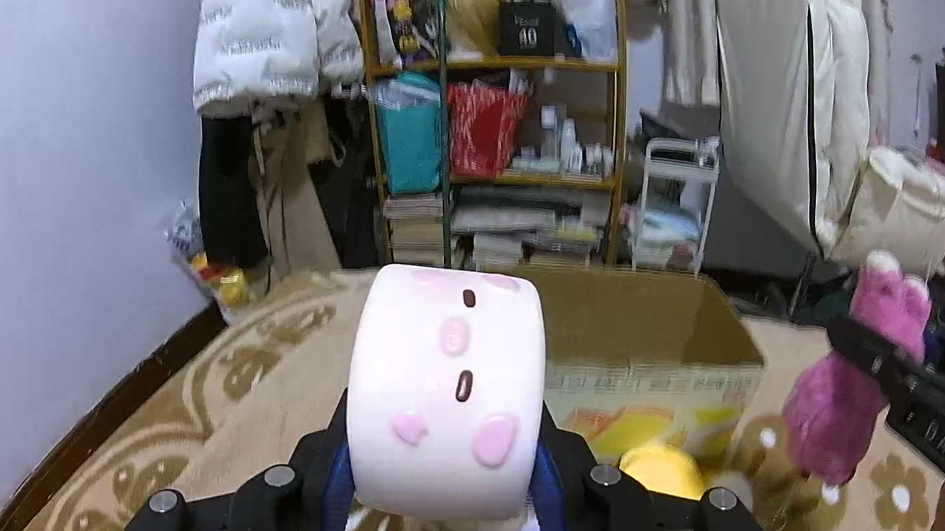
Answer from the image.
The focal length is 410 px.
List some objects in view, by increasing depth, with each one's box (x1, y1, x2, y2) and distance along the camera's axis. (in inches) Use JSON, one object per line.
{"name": "yellow toy", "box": [619, 442, 706, 500], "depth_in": 10.0}
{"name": "cardboard box", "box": [512, 267, 764, 465], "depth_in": 16.1}
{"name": "white metal rack", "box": [629, 137, 720, 273], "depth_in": 30.1}
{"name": "wooden shelf", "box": [370, 56, 620, 77], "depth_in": 36.1}
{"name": "teal bag", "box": [372, 72, 442, 195], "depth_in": 37.6}
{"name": "red bag", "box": [448, 83, 529, 177], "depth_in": 38.9}
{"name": "wooden shelf", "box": [450, 171, 616, 191], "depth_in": 41.8}
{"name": "white plastic bottle", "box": [561, 119, 584, 173], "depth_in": 42.0}
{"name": "white plastic bottle", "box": [540, 106, 561, 160], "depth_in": 42.5}

